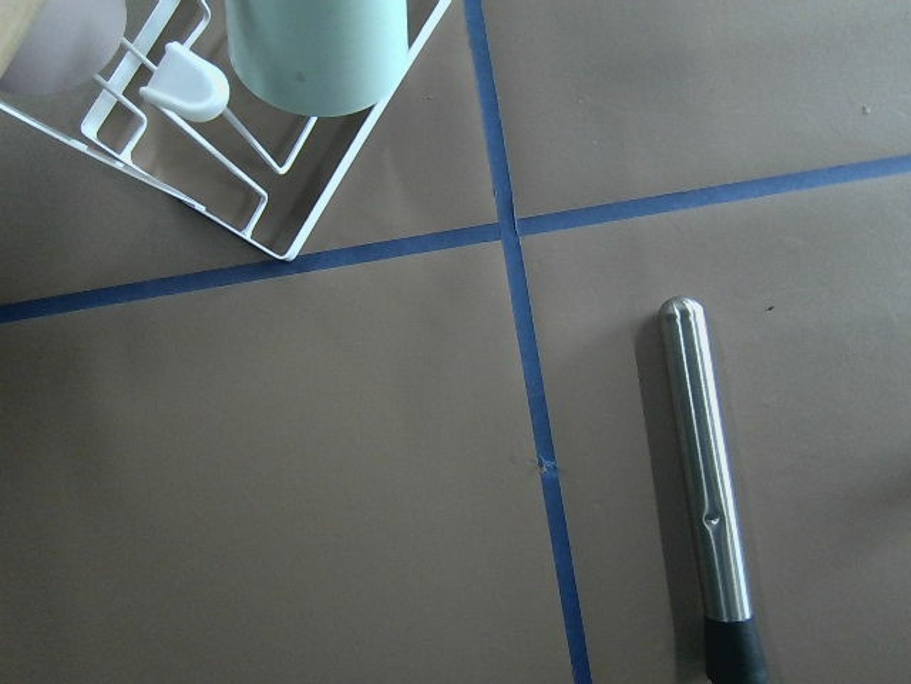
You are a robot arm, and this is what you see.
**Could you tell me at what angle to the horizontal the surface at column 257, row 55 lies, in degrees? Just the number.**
57

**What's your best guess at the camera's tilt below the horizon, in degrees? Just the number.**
89

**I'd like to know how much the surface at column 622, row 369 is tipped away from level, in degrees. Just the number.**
0

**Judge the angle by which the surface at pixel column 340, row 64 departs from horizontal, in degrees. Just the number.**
57

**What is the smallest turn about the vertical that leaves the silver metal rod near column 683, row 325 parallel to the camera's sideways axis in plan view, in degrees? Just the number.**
81

